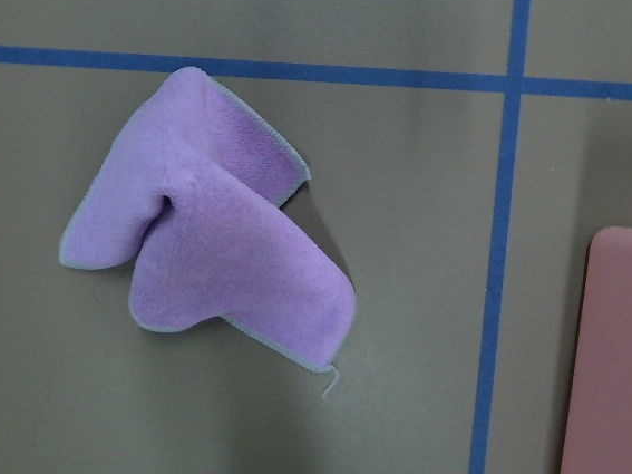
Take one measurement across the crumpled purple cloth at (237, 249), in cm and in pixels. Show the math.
Actual size ≈ 17.8 cm
Endpoints: (111, 149), (345, 336)
Apparent size = sqrt((345 - 111)^2 + (336 - 149)^2) = 300 px
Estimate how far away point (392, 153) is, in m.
0.31
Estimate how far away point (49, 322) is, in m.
0.33
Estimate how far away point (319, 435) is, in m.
0.33
